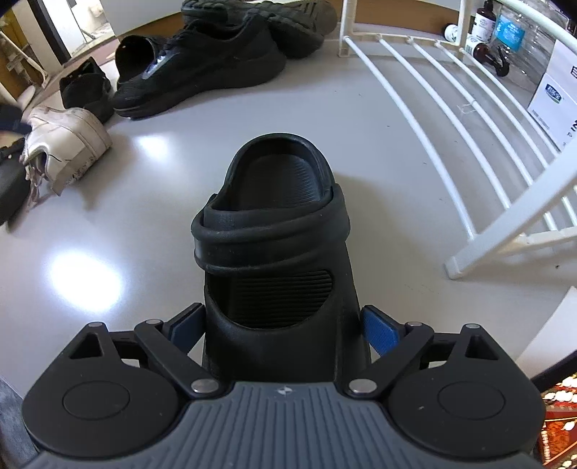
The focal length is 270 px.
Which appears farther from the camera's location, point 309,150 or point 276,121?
point 276,121

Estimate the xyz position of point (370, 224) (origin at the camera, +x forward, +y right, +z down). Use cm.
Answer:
(23.4, 7.6, -1.9)

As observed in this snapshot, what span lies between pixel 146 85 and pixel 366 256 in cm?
37.8

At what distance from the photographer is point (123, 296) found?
22.7 centimetres

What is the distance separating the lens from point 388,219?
23.4 cm

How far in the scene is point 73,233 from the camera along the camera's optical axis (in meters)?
0.270

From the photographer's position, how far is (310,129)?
0.958 feet

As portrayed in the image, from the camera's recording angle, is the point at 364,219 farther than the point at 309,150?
Yes

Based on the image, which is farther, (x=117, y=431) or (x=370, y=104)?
(x=370, y=104)

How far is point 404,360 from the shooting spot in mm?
62

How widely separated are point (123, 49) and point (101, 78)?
125 millimetres

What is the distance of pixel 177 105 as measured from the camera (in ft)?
1.141

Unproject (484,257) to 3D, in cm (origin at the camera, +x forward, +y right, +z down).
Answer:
(15.9, 14.6, 0.8)

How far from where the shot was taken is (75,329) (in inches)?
8.52

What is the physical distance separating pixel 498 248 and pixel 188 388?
0.197 metres

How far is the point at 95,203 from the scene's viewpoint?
0.936 ft

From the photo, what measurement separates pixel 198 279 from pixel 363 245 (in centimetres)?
14.7

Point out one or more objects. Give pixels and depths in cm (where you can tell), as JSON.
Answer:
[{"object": "black clog", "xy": [274, 231]}, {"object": "white sneaker", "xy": [65, 141]}, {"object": "black sneaker", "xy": [202, 69], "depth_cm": 30.2}]
